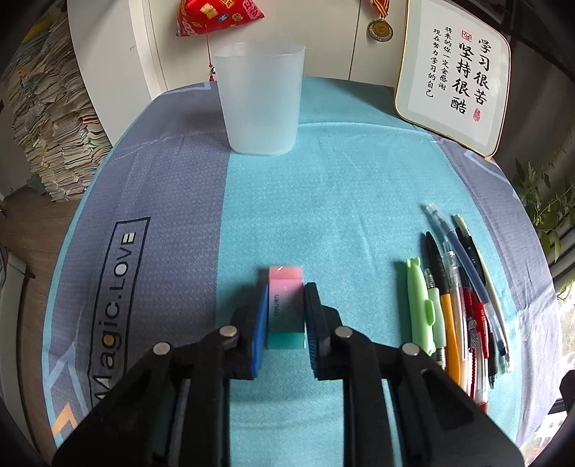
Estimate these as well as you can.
The depth at pixel 262,221 is 155 mm.
Pixel 196,297 is at a depth of 125 mm.
The picture puts pixel 283,52 at a depth of 143 mm.
